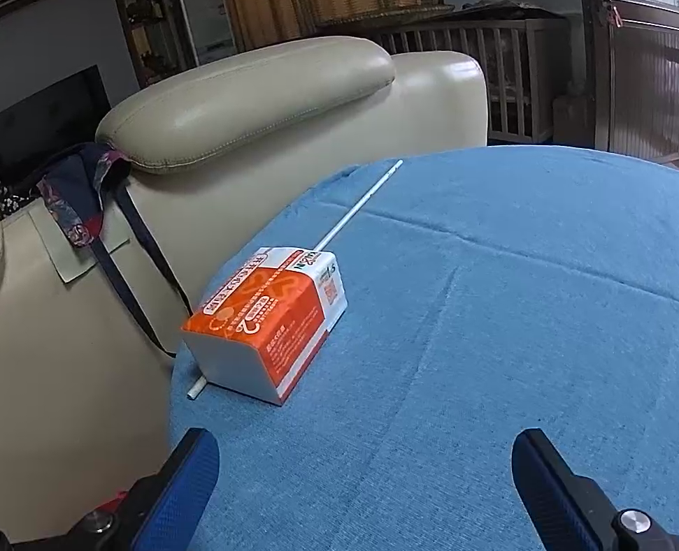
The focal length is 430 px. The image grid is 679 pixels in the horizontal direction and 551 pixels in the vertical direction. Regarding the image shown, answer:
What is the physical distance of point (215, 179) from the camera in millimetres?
585

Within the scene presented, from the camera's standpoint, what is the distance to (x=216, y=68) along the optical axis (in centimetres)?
55.6

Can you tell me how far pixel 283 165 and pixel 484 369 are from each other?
46.3 centimetres

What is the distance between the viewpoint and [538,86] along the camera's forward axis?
1.816 m

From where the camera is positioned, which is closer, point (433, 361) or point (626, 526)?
point (626, 526)

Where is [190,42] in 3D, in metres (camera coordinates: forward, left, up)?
(3.637, 1.485, 2.339)

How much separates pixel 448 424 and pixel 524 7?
216.0cm

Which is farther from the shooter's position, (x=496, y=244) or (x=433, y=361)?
(x=496, y=244)

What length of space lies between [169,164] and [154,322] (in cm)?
21.9

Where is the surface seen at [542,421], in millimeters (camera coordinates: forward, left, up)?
(272, -147, -103)

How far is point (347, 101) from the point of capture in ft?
2.283

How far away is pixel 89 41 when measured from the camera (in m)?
3.190

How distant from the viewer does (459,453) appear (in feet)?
0.881

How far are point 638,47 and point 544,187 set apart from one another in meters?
1.642

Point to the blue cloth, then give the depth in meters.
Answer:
[573,343], 0.326 meters

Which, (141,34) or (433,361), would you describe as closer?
(433,361)

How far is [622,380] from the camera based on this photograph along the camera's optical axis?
281mm

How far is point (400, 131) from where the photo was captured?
81.5 centimetres

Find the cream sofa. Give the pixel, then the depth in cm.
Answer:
(14,295), 42.1 cm

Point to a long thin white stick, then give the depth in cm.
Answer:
[356,207], 62.3 cm
